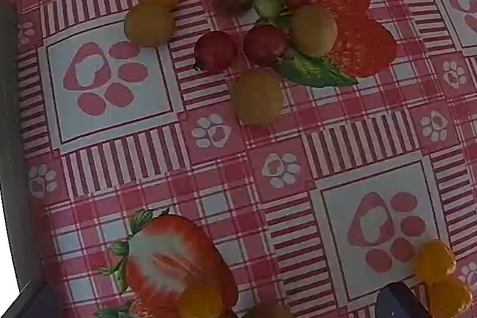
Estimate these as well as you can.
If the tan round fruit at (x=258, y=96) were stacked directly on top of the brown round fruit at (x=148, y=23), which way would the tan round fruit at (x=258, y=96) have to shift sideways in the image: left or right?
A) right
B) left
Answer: B
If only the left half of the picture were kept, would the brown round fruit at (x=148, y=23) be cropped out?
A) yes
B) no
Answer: B
